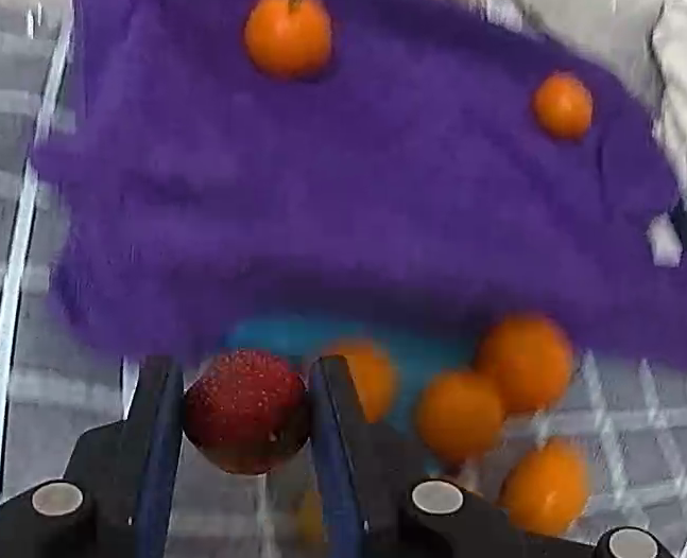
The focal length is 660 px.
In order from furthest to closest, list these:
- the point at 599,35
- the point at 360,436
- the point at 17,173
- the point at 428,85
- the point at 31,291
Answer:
the point at 599,35, the point at 428,85, the point at 17,173, the point at 31,291, the point at 360,436

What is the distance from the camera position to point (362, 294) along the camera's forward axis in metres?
0.227

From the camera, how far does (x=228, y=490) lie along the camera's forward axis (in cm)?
19.5

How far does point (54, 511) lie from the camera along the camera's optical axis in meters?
0.070

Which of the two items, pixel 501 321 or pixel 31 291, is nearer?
pixel 31 291

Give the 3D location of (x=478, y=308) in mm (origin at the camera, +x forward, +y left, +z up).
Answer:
(248, -52, -12)

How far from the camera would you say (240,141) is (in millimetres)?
265

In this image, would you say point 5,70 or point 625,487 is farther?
point 625,487

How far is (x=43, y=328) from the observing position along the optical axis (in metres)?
0.193

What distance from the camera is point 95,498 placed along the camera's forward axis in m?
0.075

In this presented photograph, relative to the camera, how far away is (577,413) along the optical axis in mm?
283

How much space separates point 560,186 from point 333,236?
168 millimetres

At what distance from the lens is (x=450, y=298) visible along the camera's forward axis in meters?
0.239

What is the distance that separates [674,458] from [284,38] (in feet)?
0.928

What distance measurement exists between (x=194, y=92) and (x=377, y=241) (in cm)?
9.9

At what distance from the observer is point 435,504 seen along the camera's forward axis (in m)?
0.079

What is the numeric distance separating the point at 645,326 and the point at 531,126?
5.99 inches

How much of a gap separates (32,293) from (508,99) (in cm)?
30.8

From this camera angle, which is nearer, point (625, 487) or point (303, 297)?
point (303, 297)

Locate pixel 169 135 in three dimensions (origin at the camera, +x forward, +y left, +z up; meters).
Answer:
(0.223, 0.062, 0.051)

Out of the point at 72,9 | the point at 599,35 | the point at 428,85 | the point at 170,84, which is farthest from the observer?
the point at 599,35

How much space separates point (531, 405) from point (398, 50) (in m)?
0.222

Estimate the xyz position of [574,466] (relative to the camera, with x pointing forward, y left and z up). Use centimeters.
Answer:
(23.3, -9.0, -7.3)
